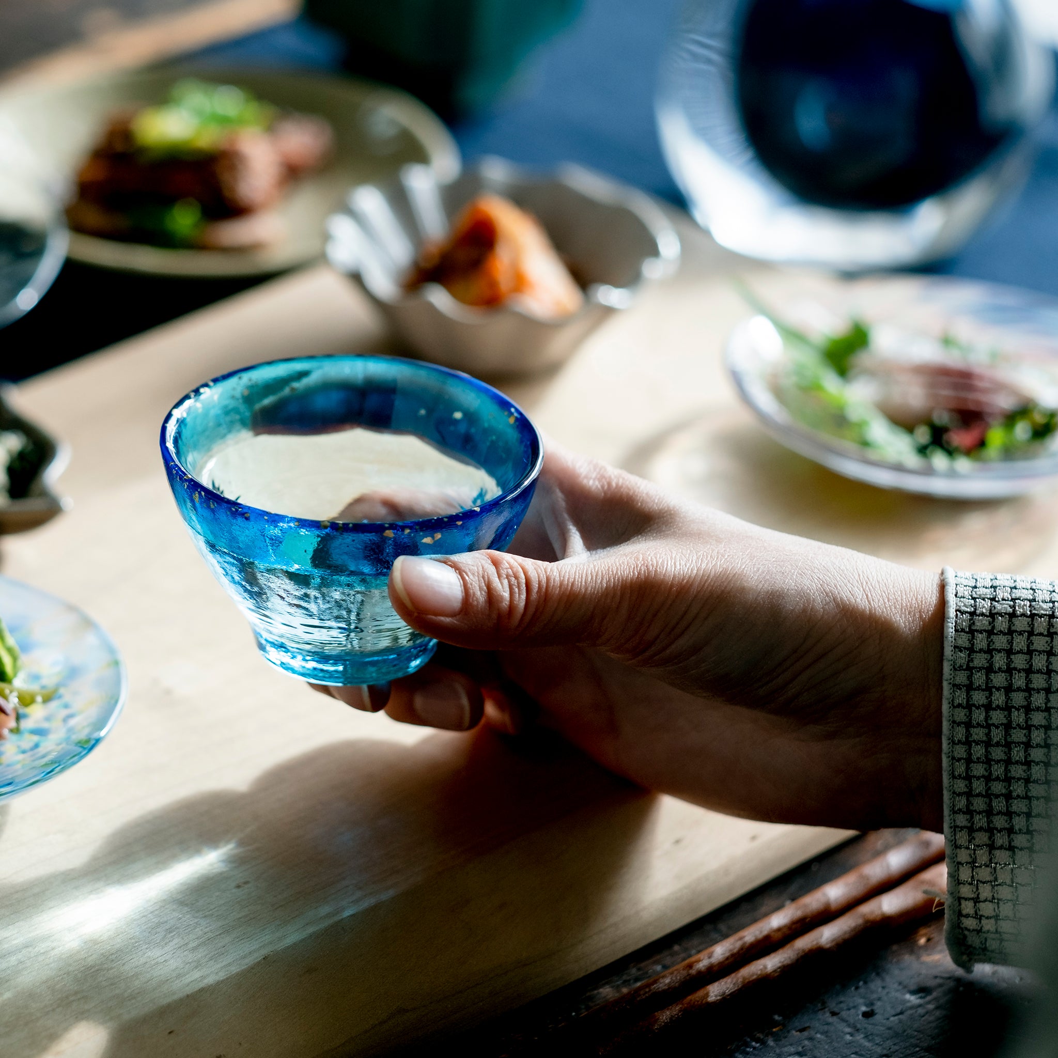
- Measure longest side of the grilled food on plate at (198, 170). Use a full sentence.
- At full length, the grilled food on plate at (198, 170) measures close to 94 mm.
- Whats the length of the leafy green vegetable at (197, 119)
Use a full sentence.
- The longest visible dimension of the leafy green vegetable at (197, 119) is 51 mm.
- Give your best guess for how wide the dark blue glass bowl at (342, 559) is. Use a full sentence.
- The width of the dark blue glass bowl at (342, 559) is 66 mm.
